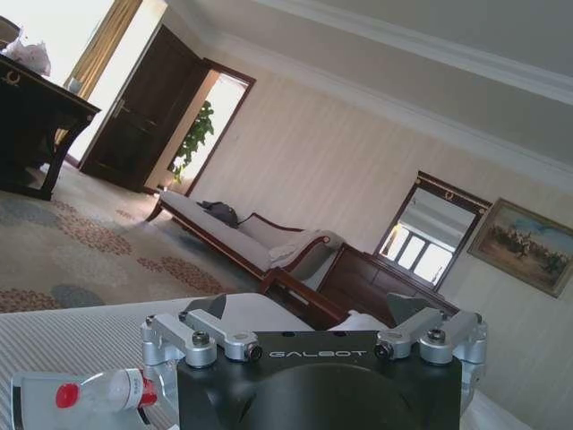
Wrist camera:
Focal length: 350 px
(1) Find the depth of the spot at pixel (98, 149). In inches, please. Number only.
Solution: 163.2
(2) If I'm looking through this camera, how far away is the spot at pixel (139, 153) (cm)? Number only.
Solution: 465.2
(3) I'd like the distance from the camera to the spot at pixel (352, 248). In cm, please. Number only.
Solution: 326.8
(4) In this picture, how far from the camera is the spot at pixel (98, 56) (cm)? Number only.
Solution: 423.3
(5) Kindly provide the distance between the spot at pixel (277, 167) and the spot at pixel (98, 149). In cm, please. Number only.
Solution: 212.9
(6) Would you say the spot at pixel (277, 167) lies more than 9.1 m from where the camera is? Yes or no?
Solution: No
